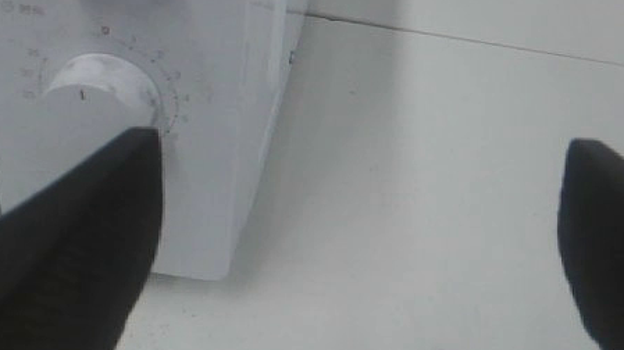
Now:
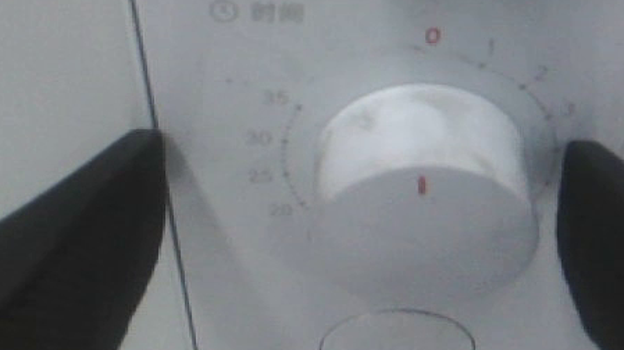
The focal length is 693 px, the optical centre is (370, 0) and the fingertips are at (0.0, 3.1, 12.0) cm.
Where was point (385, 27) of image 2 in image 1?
[82, 23]
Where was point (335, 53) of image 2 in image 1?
[60, 33]
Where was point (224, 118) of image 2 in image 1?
[9, 60]
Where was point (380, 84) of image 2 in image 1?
[83, 51]
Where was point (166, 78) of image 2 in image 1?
out of view
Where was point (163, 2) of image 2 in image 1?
out of view
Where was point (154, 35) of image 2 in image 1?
out of view
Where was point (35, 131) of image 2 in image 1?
out of view
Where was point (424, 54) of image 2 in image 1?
[102, 39]
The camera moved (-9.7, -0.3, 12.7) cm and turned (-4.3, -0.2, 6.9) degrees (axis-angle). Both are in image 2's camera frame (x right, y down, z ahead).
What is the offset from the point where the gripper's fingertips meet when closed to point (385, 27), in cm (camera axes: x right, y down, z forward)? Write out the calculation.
Match in image 1: (82, 23)
Lens distortion: small
Corrected for the turn = (82, 23) rotated by (4.3, 0.2, -6.9) degrees = (87, 5)
Shift in x = 87 - 385 = -298 px
Pixels from centre = 87 - 370 = -283 px
Depth = (focal length * move right - pixels from centre * move ahead) / shift = (693 * (-9.7) - (-283) * 12.7) / (-298) = (-6722.1 - (-3594.1)) / (-298) = -3128 / (-298) = 10.5 cm
Right of the camera = (x - centre x) * depth / focal length = (385 - 370) * 10.5 / 693 = 0.2 cm
Down from the camera = (y - centre y) * depth / focal length = (27 - 0) * 10.5 / 693 = 0.4 cm
Offset = (right, down, depth) - fingertips = (0.2, 0.4, 10.5) - (0.0, 3.1, 12.0) = (0.2, -2.7, -1.5) cm
Between the fingers? no
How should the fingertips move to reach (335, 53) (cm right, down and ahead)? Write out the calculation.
Match in image 1: (60, 33)
Lens distortion: small
Corrected for the turn = (60, 33) rotated by (4.3, 0.2, -6.9) degrees = (67, 18)
Shift in x = 67 - 335 = -268 px
Pixels from centre = 67 - 370 = -303 px
Depth = (focal length * move right - pixels from centre * move ahead) / shift = (693 * (-9.7) - (-303) * 12.7) / (-268) = (-6722.1 - (-3848.1)) / (-268) = -2874 / (-268) = 10.7 cm
Right of the camera = (x - centre x) * depth / focal length = (335 - 370) * 10.7 / 693 = -0.5 cm
Down from the camera = (y - centre y) * depth / focal length = (53 - 0) * 10.7 / 693 = 0.8 cm
Offset = (right, down, depth) - fingertips = (-0.5, 0.8, 10.7) - (0.0, 3.1, 12.0) = (-0.5, -2.3, -1.3) cm
Between the fingers? no
